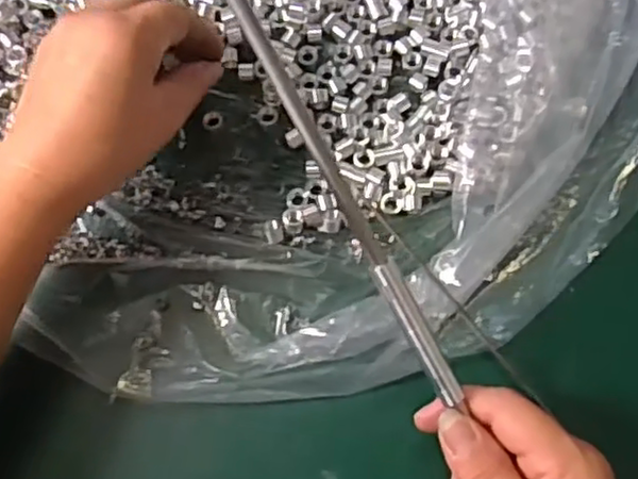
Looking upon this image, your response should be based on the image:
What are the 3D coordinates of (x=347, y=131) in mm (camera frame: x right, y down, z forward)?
(16, -63, 407)

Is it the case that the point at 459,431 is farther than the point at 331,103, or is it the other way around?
the point at 331,103

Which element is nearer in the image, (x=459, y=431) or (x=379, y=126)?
(x=459, y=431)

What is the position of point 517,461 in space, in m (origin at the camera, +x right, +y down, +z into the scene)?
(0.088, 0.098, 0.316)

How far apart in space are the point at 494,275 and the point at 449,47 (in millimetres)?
137

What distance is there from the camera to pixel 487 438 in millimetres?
316

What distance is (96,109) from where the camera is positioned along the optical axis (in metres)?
0.327

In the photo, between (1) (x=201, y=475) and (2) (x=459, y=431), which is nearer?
(2) (x=459, y=431)

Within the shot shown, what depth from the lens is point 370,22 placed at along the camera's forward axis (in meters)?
0.422

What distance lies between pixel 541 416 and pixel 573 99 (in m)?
0.182

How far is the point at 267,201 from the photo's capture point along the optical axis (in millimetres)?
408

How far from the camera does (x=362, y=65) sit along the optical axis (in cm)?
41.8

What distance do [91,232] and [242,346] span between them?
0.108m

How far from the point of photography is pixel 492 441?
1.035 ft

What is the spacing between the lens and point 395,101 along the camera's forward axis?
408 mm

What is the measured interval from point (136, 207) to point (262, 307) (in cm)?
9.0

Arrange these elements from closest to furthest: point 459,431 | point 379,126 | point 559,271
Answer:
1. point 459,431
2. point 559,271
3. point 379,126

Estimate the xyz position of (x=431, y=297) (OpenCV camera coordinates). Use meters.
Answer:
(0.061, 0.031, 0.383)

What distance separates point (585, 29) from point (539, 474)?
0.245 metres

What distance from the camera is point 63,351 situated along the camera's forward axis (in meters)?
0.382

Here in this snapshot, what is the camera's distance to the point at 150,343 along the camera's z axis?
0.390 m

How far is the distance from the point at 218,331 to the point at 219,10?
0.194 metres

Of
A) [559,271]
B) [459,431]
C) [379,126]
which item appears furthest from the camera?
[379,126]
